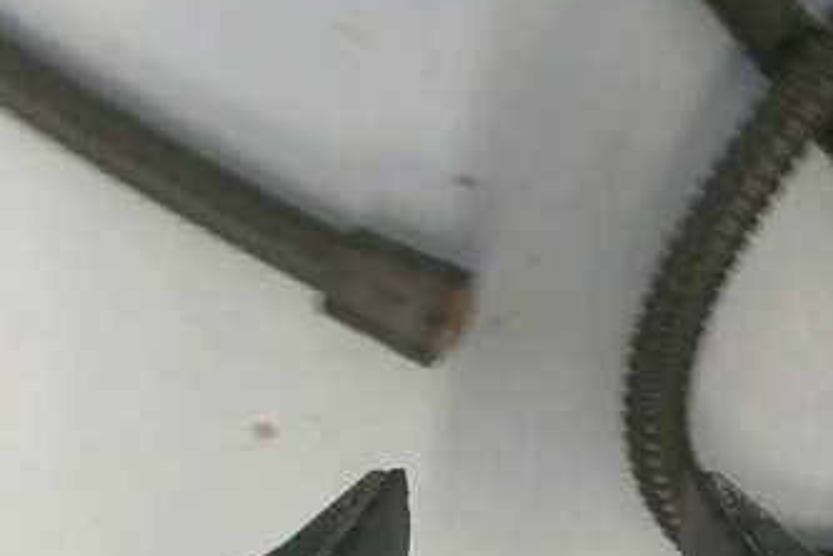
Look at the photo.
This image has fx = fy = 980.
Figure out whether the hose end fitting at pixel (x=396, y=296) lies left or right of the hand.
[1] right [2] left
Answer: [2]
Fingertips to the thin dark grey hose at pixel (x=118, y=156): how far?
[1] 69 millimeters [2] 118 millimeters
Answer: [2]
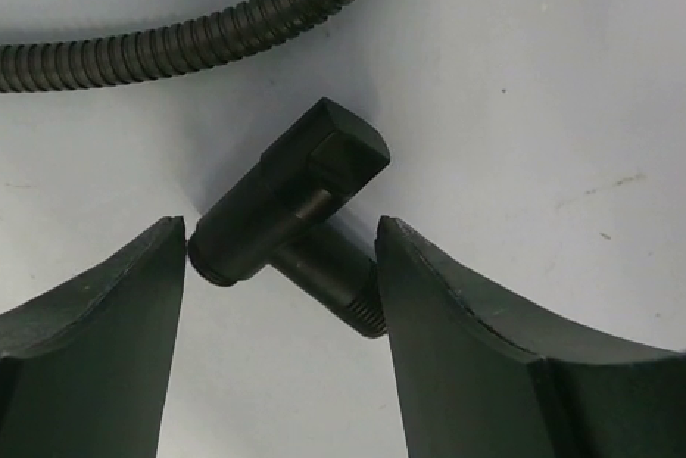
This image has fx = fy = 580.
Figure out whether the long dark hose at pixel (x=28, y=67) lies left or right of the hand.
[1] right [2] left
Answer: [2]
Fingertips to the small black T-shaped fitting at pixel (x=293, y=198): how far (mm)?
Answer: 9 millimeters
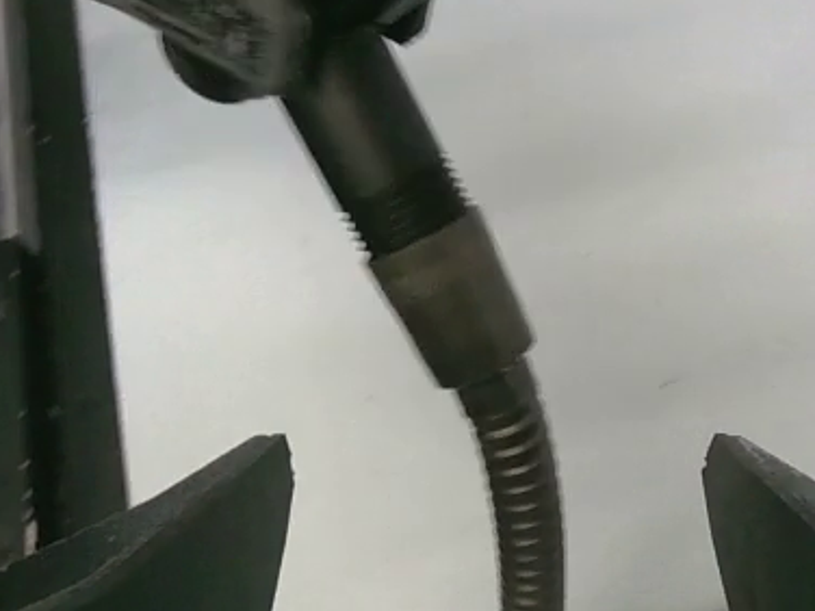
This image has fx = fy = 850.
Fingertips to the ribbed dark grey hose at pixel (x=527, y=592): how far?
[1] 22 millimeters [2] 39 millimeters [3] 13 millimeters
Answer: [2]
